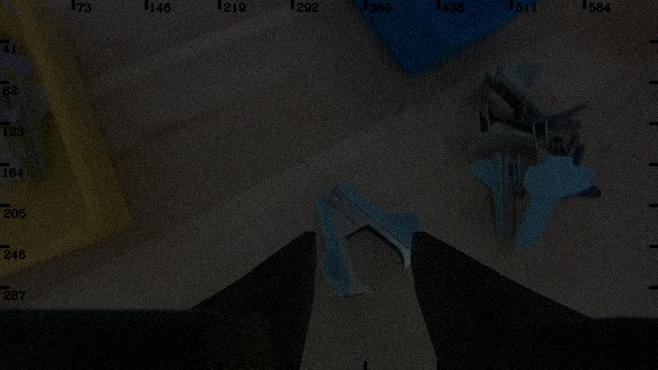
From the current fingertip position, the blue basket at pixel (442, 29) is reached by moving 39 mm right, 72 mm up and 66 mm forward.
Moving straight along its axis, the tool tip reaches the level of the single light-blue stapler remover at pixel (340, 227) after 53 mm.
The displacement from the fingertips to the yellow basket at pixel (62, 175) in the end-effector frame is 145 mm left, 5 mm up and 60 mm forward.
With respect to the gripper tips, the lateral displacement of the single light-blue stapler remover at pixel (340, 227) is 6 mm left.
